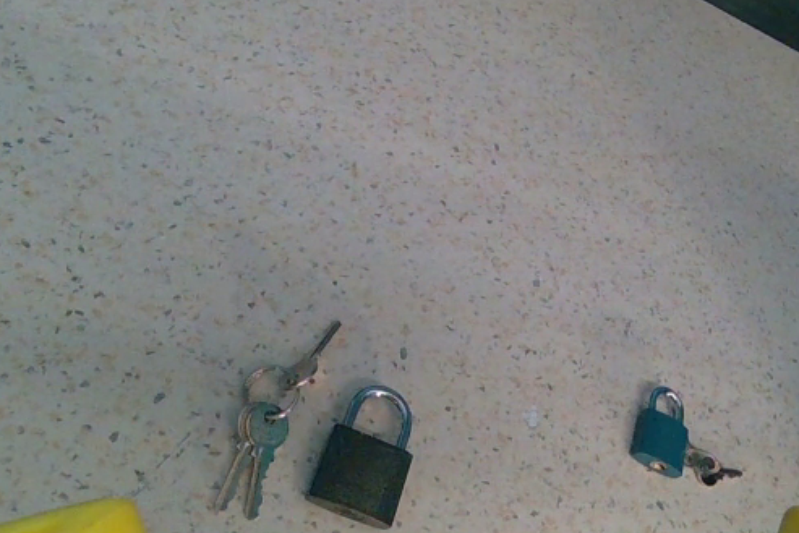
Query: Working right-to-left across the frame, which of the larger black padlock seen at x=360, y=477 and the blue padlock seen at x=660, y=446 gets handled last, the blue padlock seen at x=660, y=446 or the larger black padlock seen at x=360, y=477?
Result: The larger black padlock.
Query: In this photo, which way should my eyes move to go from the blue padlock seen at x=660, y=446 to the key seen at x=266, y=425, left or right?
Result: Left.
Query: If I pad the canvas so the key seen at x=266, y=425 ends up centred, which side needs no padding, left or right?
Result: Right.
